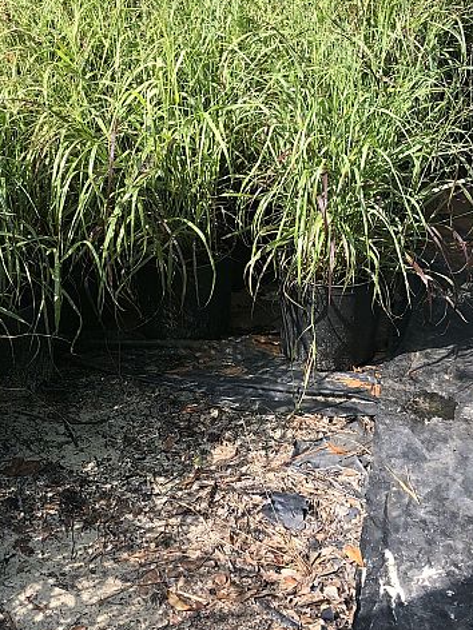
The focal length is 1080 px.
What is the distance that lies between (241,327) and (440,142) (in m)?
0.81

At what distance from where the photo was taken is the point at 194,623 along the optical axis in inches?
85.6

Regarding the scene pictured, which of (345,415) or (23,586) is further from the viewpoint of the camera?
(345,415)

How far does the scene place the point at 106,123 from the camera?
9.38ft

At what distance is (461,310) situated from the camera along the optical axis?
3.21 metres

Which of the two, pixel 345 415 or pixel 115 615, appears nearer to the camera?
pixel 115 615

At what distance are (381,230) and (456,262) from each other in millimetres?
803

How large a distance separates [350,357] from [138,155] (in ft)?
2.61

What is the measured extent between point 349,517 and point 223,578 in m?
0.35

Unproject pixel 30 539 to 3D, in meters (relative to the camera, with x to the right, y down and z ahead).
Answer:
(-0.44, 0.48, 2.38)

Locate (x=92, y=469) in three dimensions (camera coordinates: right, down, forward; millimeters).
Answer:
(-340, 361, 2597)

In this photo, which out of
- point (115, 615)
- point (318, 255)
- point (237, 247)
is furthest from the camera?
point (237, 247)

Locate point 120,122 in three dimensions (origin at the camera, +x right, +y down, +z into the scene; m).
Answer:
(-0.31, -0.52, 2.89)

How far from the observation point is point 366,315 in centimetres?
293

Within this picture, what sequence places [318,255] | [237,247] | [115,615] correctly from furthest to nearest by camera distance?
[237,247] > [318,255] > [115,615]

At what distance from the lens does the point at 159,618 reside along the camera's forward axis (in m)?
2.18

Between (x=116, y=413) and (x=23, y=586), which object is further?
(x=116, y=413)

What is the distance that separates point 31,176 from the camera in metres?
2.78

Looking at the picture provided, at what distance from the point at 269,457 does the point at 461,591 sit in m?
0.62

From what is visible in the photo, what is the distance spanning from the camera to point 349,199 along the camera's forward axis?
2.75 meters

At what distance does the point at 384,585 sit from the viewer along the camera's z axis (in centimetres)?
223

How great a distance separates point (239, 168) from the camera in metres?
3.10

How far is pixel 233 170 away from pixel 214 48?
0.38m
